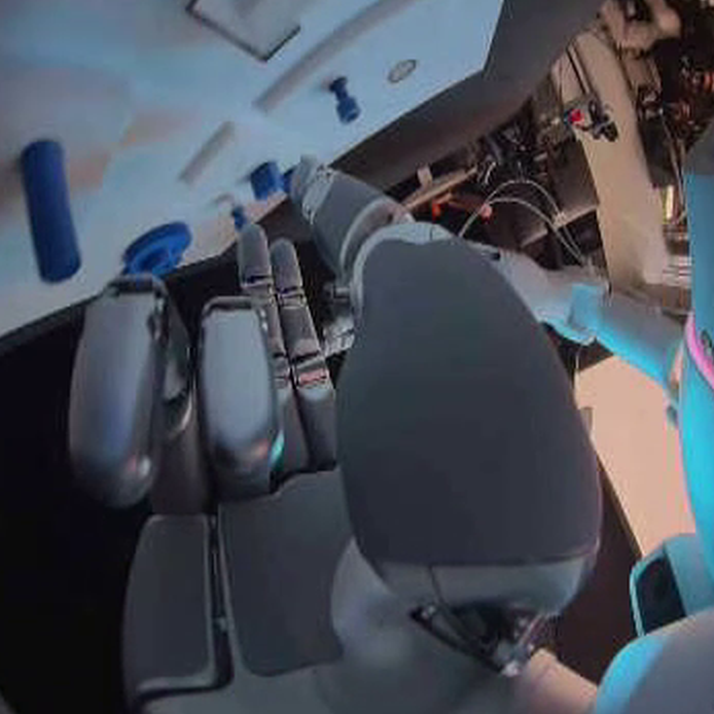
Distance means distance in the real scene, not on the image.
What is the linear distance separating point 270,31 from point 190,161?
0.320ft

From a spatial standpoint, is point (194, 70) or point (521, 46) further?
point (521, 46)

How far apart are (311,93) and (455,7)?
3.81 inches

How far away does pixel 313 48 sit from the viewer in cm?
9.7

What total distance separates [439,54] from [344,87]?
86 mm

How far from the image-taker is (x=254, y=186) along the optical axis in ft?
0.600

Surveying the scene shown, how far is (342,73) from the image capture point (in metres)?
0.120

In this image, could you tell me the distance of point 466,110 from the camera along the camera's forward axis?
30.0 cm

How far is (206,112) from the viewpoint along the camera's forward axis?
0.101 m

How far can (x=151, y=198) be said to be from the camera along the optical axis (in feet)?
0.444

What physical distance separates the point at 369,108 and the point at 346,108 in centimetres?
7.0

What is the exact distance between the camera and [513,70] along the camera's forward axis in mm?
223

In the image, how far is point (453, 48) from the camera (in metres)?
0.142

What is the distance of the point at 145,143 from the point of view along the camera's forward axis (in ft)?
0.300

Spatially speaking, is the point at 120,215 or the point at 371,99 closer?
the point at 120,215

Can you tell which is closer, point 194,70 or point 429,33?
point 194,70

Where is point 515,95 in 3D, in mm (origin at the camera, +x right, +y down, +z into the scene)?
(261, -329, 318)

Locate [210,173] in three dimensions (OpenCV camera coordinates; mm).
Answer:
(-100, -96, 154)

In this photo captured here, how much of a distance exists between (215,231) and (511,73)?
1.253 feet

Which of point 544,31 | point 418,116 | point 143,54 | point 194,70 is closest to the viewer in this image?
point 143,54

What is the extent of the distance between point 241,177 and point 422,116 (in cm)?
21.4

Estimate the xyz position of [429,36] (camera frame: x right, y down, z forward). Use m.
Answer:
(0.045, -0.156, 0.119)

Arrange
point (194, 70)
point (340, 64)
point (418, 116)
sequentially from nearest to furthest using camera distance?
point (194, 70), point (340, 64), point (418, 116)
